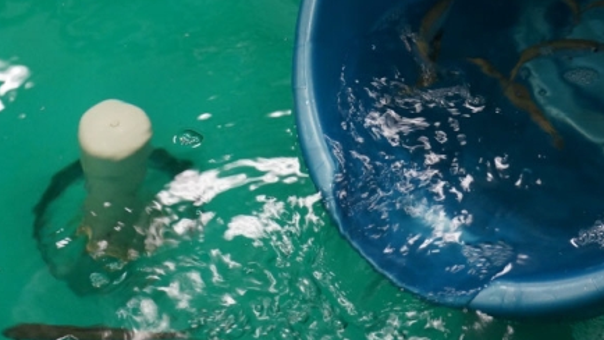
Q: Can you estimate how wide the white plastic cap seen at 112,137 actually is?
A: 2.0 inches
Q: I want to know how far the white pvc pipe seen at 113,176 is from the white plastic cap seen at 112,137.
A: 1.1 inches
